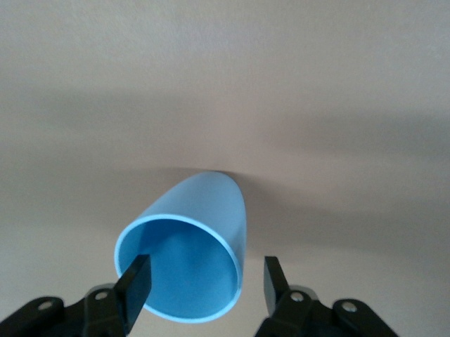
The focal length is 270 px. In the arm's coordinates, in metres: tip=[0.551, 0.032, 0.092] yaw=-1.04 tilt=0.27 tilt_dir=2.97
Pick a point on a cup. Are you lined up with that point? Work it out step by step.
Cup: pixel (191, 232)
Spot straight below the gripper: (232, 200)
Gap right in the picture ≈ -0.026 m
Gap up in the picture ≈ -0.007 m
Picture right, in the arm's axes = (cos(yaw), sin(yaw)) = (cos(-1.04), sin(-1.04)) = (0.506, -0.862)
Picture up, in the arm's axes = (-sin(yaw), cos(yaw)) = (0.862, 0.506)
Move = gap right × picture right + gap up × picture up = -0.026 × (0.506, -0.862) + (-0.007) × (0.862, 0.506) = (-0.019, 0.019) m
Goal = tip + move = (0.551, 0.032) + (-0.019, 0.019) = (0.532, 0.051) m
Distance to move = √((-0.019)² + 0.019²) = 0.027 m
Lined up (within 0.02 m)? 0.027 ≥ 0.02, so no
